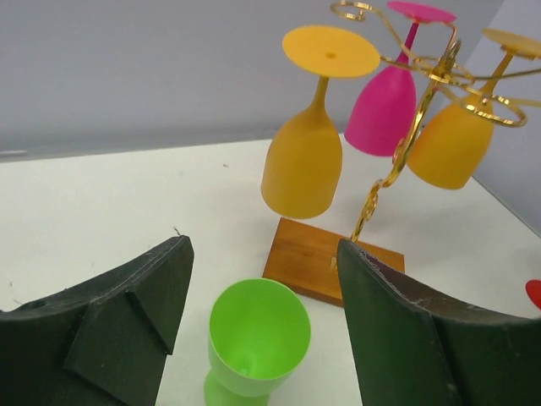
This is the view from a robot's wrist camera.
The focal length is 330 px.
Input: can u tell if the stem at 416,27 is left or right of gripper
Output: It's right for the stem at 416,27.
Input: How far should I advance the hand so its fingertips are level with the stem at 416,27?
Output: That'd be 29.7 centimetres.
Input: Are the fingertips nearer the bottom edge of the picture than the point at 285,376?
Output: No.
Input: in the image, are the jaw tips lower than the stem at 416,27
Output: Yes.
